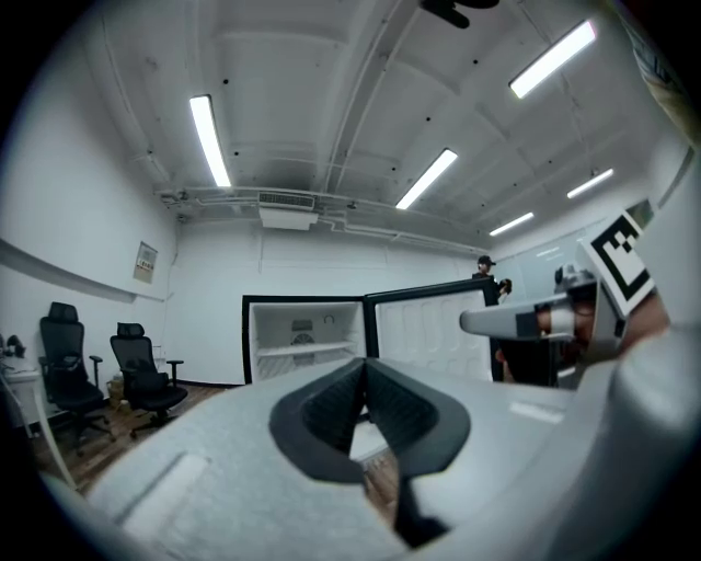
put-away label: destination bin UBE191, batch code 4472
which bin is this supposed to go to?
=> it's supposed to go to bin UBE191.
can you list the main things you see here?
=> gripper, open fridge, office chairs, ceiling lights, air conditioner, people, black and white marker
Looking at this photo, what's the depth of the point seen at (298, 350)? In meters, please. Number only.
=> 0.62
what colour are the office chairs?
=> black
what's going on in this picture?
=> a gripper with dark fingers is in front of an open white fridge in a white-walled room, with office chairs off to the left and people on the right.
